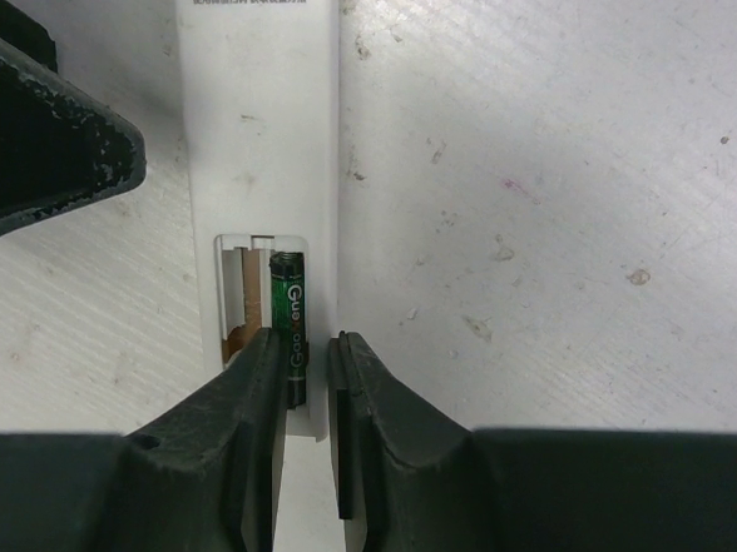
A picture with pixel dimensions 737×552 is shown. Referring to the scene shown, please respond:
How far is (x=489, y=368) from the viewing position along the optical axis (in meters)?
0.166

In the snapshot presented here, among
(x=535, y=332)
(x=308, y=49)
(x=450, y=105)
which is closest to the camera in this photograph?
(x=308, y=49)

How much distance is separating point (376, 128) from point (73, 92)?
7.6 centimetres

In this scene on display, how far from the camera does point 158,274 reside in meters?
0.160

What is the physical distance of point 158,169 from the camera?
14.9cm

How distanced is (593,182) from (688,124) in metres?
0.025

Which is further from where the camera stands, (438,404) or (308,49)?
(438,404)

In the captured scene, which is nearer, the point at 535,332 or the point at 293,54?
the point at 293,54

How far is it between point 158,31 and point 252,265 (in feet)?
0.216

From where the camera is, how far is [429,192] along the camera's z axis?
0.487 feet

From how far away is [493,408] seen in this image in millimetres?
170

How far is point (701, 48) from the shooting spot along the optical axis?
13.5cm

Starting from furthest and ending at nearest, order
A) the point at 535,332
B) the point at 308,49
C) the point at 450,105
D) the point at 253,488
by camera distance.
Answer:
the point at 535,332 > the point at 450,105 > the point at 308,49 > the point at 253,488

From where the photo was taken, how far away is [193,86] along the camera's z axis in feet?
0.396

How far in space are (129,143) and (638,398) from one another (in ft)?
0.506

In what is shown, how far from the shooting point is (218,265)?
137 millimetres

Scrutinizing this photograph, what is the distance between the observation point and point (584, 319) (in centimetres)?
15.9

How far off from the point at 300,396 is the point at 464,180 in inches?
2.87

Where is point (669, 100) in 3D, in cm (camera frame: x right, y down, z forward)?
(7.3, -4.3, 13.9)

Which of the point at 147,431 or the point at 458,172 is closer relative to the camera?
the point at 147,431

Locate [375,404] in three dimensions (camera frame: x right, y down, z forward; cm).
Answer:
(0.1, 2.1, 9.1)

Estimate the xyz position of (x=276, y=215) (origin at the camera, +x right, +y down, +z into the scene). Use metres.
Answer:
(-0.023, -0.015, 0.131)

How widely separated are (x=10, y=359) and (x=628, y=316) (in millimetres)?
194
